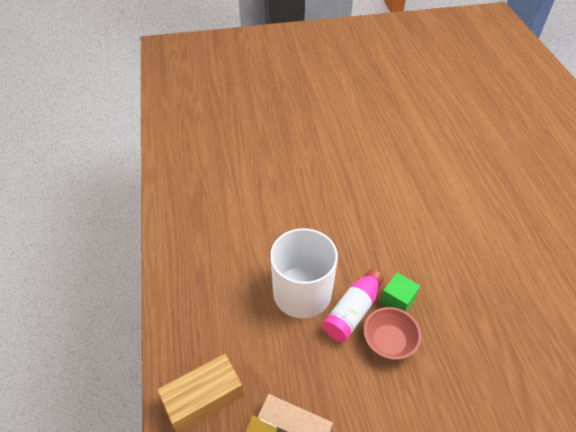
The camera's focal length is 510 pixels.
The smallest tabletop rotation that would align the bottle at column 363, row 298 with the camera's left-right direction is 54°.
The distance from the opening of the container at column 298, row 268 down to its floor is 0.10m.
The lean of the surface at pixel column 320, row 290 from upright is 1°.
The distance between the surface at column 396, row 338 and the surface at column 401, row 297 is 0.07m.
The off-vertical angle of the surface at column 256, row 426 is 71°.
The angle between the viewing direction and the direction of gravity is 40°.
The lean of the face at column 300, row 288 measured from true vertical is 0°.
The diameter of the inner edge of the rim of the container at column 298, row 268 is 0.10m.
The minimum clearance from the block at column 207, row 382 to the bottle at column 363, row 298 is 0.16m.
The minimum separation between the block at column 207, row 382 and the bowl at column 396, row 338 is 0.20m.
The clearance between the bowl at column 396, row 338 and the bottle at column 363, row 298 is 0.01m.
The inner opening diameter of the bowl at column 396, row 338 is 0.08m.
